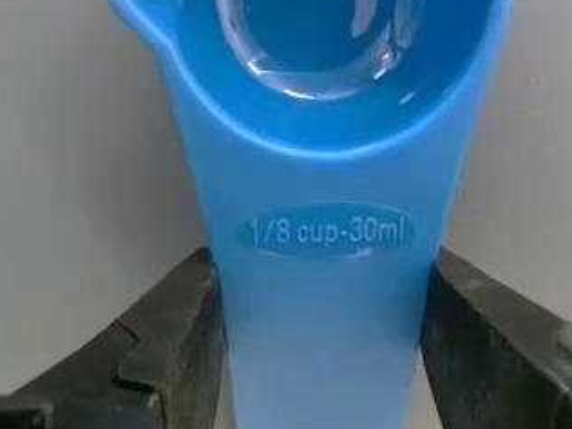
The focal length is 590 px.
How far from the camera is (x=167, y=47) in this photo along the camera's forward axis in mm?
80

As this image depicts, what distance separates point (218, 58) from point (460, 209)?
5.8cm

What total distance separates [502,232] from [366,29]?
5.1 cm

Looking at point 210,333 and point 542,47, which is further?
point 542,47

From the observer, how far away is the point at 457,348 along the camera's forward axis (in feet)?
0.289

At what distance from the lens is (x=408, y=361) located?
0.108m

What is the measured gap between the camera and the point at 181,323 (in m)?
0.076

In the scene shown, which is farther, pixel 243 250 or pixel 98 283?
pixel 98 283

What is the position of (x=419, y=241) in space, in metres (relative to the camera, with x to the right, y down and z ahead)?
(0.021, 0.004, 0.093)

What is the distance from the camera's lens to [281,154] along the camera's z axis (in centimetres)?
8.4

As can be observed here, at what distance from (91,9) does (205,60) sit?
36 millimetres

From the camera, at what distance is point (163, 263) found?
121mm

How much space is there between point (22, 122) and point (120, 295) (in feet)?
0.131

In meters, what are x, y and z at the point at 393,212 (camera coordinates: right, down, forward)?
(0.016, 0.000, 0.090)

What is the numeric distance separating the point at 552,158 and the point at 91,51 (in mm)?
92

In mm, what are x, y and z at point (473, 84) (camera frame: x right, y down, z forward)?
(26, -18, 82)

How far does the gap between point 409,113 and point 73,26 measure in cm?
6.6

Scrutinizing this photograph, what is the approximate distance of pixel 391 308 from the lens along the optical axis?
10.0 cm

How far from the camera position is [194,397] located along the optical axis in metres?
0.080

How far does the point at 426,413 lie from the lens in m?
0.129
